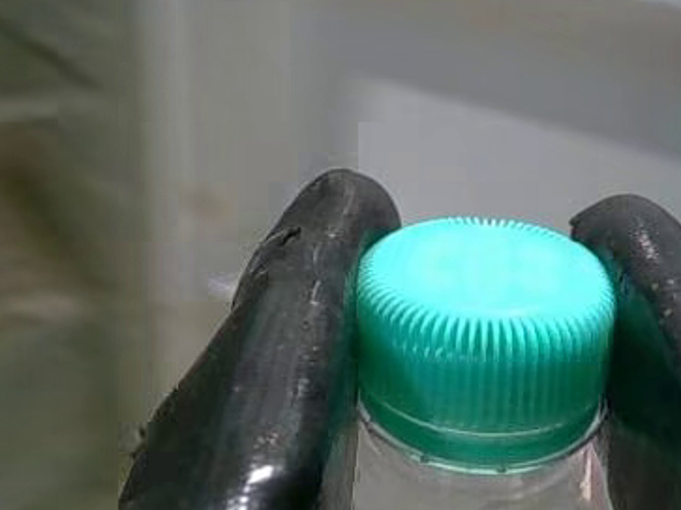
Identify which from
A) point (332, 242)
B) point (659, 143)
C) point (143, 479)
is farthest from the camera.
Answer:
point (659, 143)

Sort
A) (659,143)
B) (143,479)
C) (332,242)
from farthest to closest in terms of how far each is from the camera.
(659,143) > (332,242) > (143,479)

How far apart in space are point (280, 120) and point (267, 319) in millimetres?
336

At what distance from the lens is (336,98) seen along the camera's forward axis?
1.283 feet

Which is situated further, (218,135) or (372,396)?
(218,135)

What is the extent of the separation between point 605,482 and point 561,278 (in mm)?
25

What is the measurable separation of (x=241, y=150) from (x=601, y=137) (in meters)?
0.18

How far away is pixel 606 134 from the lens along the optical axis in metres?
0.33

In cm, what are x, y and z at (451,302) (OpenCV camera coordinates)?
(1.1, 0.5, 7.3)

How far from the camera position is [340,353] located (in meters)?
0.07

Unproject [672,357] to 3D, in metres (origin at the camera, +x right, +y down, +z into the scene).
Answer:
(0.030, 0.009, 0.065)

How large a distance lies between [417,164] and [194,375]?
1.083ft

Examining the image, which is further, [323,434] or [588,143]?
[588,143]

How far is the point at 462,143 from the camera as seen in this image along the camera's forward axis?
1.207 ft

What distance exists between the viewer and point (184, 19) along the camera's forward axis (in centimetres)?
32.8

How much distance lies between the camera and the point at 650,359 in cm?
6.9

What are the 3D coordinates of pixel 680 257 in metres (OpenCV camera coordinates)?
(0.035, 0.000, 0.075)

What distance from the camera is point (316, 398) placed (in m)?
0.06

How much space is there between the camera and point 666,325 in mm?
67

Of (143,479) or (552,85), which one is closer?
(143,479)

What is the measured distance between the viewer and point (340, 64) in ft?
1.25

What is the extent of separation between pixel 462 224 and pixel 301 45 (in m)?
0.31
